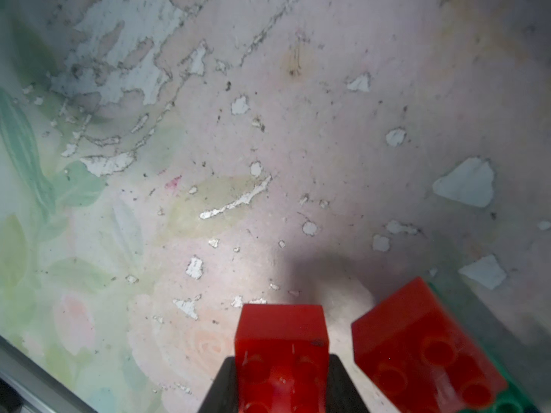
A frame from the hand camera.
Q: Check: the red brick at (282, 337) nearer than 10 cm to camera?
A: yes
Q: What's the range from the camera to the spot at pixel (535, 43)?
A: 8.7 cm, roughly.
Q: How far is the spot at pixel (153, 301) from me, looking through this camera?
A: About 14.4 cm from the camera.
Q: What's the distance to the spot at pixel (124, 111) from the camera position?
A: Around 12.4 cm.
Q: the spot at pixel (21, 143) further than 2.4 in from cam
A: yes
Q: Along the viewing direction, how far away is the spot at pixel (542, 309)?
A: It's 10.2 cm away.
